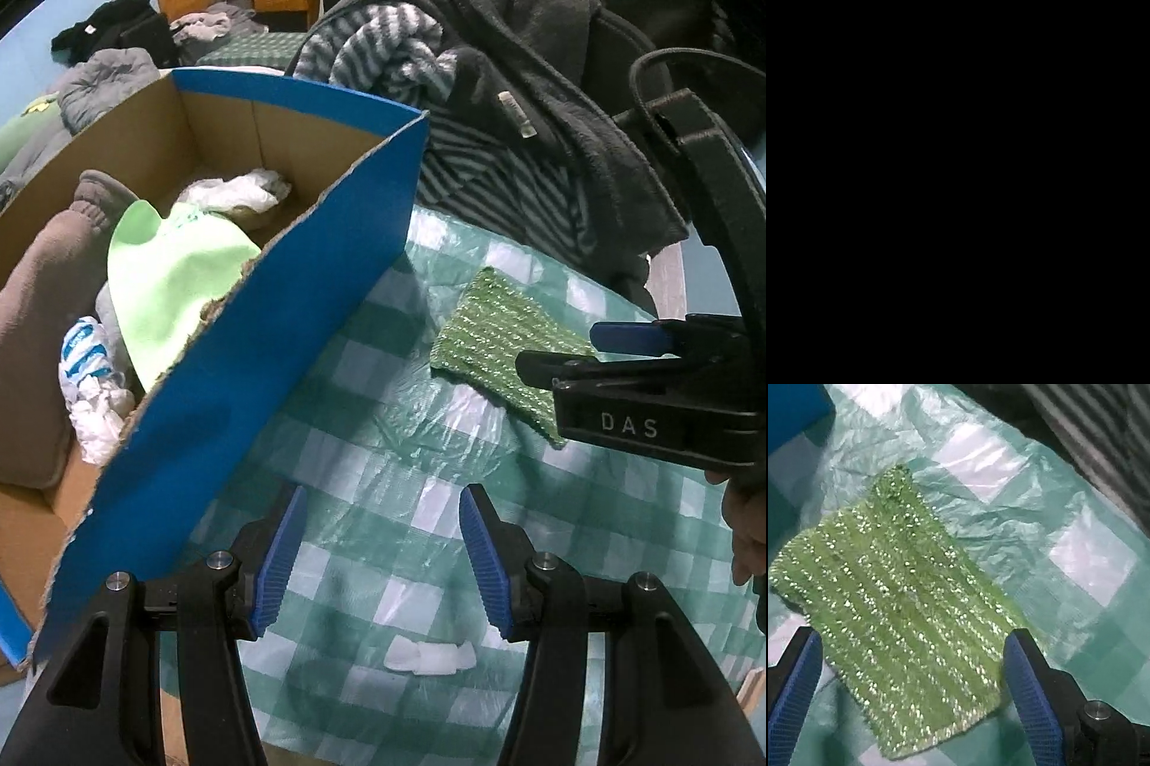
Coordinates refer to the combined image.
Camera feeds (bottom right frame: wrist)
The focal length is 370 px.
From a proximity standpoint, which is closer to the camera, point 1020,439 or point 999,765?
point 999,765

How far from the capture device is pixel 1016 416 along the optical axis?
385 mm

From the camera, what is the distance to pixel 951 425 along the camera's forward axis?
0.17m

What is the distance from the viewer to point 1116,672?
152mm

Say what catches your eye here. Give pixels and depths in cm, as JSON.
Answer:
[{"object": "checked tablecloth", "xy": [1139, 697], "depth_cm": 15.1}, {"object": "green sparkly cloth", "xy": [899, 602], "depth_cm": 14.3}]

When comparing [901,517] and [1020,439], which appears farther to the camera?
[1020,439]

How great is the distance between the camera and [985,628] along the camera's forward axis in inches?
5.63

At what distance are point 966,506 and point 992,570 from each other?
0.098 feet

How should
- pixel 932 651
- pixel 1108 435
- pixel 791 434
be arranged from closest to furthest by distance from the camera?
pixel 932 651
pixel 791 434
pixel 1108 435

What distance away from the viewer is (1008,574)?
0.16 meters

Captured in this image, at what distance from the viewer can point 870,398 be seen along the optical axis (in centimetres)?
17.0

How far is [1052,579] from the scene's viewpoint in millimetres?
158

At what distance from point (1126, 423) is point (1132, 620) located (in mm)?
232

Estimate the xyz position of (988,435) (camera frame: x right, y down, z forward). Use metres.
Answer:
(0.015, -0.064, 0.167)

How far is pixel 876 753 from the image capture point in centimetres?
14.7

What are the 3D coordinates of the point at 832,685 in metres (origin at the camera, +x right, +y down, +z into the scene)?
(-0.053, 0.049, 0.151)

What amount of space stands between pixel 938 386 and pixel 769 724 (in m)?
0.17

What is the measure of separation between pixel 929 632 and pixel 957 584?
0.02 meters
